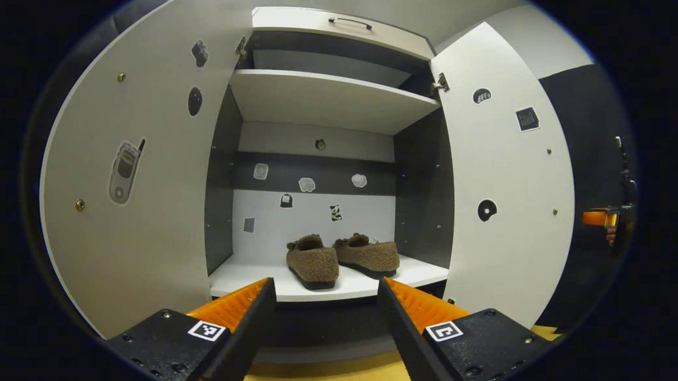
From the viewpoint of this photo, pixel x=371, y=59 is 46.3 cm away.
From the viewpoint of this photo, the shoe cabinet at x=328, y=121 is 56.4 cm away.
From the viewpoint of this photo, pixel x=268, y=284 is 13.6 cm away.
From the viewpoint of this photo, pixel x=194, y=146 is 20.9 cm away.
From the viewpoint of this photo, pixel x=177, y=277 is 15.9 cm away.
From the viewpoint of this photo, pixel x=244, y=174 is 52.2 cm away.
